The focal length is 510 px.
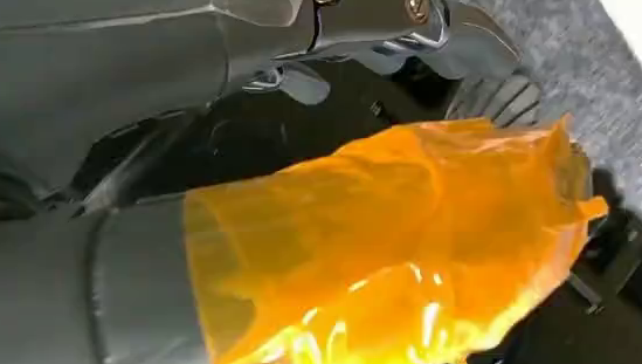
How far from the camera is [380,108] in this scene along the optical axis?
21.2cm

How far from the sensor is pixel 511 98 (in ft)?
1.829

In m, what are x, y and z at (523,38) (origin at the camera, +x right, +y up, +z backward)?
(0.229, 0.163, -0.556)

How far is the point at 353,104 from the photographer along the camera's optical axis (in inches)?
8.10

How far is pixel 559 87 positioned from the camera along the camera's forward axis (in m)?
0.566

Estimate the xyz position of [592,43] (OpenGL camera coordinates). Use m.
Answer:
(0.302, 0.155, -0.537)

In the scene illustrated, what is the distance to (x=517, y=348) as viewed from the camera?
7.87 inches

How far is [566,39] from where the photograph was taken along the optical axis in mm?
543

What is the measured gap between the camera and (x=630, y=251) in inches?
9.73

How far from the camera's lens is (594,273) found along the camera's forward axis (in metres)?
0.236

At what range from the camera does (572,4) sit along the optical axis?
52.6 centimetres

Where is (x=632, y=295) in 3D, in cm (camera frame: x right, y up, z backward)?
(15.5, -5.7, -23.5)
